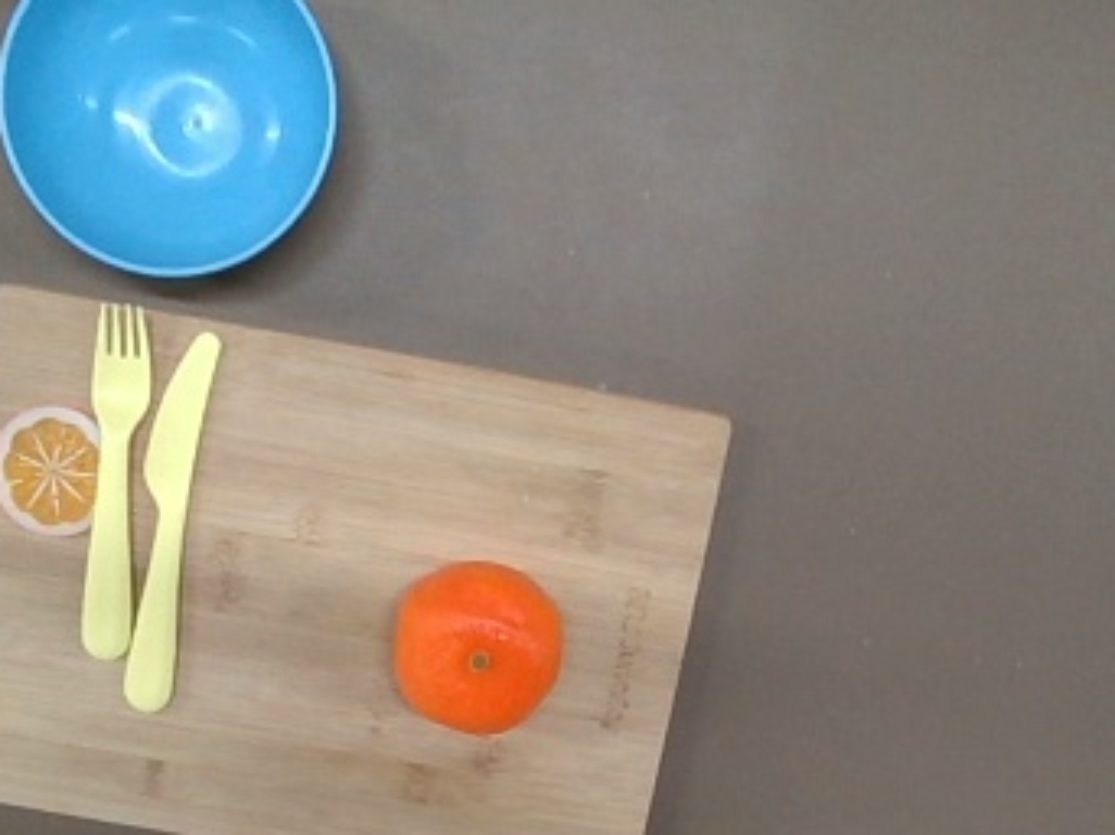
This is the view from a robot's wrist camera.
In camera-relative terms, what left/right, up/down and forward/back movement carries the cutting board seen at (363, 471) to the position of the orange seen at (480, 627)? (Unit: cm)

Right by 5.3 cm, down by 6.8 cm, back by 4.4 cm.

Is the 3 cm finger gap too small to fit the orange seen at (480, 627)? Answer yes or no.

Yes.

